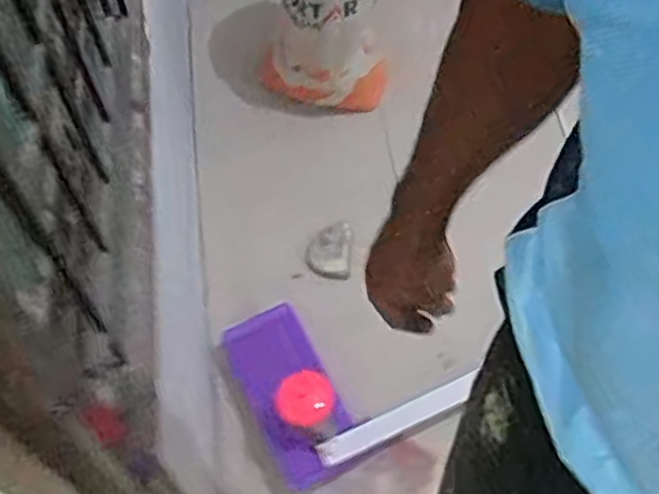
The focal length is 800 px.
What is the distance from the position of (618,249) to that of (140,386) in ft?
2.057

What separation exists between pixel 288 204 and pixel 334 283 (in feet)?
1.221

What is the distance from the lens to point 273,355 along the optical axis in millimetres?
1330

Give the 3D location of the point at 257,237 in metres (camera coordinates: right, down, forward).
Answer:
(-0.150, -0.022, 1.681)

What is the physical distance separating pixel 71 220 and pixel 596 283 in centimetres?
62.9

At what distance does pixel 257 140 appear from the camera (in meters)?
1.780

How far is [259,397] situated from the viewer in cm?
129.9

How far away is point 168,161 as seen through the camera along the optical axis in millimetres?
1703

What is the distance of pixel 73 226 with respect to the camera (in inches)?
33.15

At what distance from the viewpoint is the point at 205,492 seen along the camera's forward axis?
1230 mm

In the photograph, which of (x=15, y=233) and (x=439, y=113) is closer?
(x=439, y=113)

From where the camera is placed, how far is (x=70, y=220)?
838mm

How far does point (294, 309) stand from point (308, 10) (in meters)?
0.508

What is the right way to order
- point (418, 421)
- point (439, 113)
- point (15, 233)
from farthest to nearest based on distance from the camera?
point (418, 421), point (15, 233), point (439, 113)

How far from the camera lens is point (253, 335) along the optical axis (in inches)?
52.72

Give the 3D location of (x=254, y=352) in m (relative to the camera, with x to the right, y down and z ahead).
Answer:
(-0.122, 0.170, 1.332)

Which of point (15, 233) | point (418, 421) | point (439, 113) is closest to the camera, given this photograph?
point (439, 113)

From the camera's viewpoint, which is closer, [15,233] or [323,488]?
[15,233]

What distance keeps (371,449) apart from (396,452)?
0.168 ft

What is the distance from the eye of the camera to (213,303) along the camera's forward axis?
1583 millimetres

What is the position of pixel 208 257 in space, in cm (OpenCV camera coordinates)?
(-24.6, 1.9, 163.7)

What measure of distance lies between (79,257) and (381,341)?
0.621 meters

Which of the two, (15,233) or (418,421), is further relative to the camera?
(418,421)
